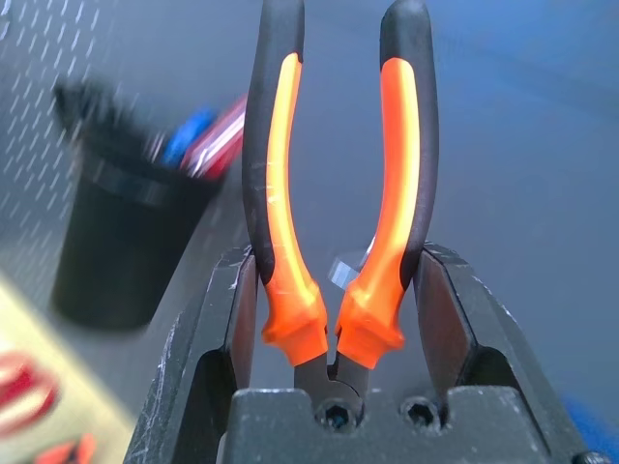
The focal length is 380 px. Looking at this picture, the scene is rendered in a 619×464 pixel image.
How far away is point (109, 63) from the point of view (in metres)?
0.343

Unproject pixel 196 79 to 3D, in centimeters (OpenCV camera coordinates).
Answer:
(-8.4, -11.7, 29.5)

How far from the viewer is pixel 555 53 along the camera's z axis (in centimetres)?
18.4

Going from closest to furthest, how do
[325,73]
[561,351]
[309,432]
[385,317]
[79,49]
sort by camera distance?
[309,432], [385,317], [561,351], [325,73], [79,49]

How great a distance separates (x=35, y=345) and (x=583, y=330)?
1.717 ft

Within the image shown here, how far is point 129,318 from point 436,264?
191 mm

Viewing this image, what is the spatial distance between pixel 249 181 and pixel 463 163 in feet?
0.451

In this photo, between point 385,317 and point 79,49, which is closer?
point 385,317

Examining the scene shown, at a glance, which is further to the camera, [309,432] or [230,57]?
[230,57]

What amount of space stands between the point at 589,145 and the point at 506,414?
0.169 metres

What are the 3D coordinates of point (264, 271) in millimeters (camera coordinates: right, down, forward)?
(-13, 13, 122)

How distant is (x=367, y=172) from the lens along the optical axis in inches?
9.24

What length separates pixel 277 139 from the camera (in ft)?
0.388

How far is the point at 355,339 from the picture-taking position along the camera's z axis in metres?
0.127

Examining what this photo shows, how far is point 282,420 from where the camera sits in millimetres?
66

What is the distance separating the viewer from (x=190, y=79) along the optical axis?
0.977ft

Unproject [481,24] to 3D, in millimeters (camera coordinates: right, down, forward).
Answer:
(93, -108, 199)

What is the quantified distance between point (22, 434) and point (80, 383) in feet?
0.234

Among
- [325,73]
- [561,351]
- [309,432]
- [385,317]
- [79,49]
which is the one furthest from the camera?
[79,49]

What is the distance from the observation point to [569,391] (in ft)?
0.631

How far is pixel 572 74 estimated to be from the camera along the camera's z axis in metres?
0.182

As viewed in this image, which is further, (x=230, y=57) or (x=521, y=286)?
(x=230, y=57)

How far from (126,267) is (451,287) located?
17.9 cm
